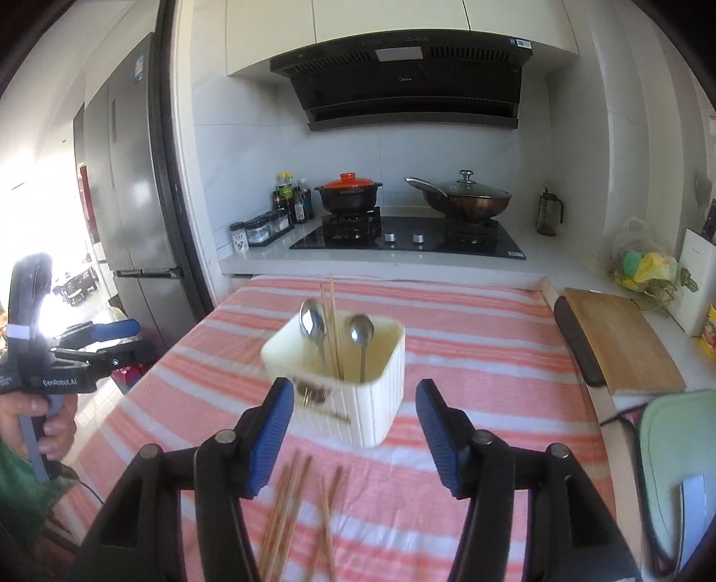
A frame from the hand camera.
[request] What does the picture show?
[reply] A kitchen with a striped cloth-covered table holding a container of spoons and chopsticks, with pots on a gas stove behind it and robot grippers in front.
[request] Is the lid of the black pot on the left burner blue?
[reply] No, it's orange-red.
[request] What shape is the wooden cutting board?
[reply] Roughly rectangular
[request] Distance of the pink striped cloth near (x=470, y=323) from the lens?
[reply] approximately 21.4 inches
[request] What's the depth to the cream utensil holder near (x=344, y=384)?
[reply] approximately 10.9 inches
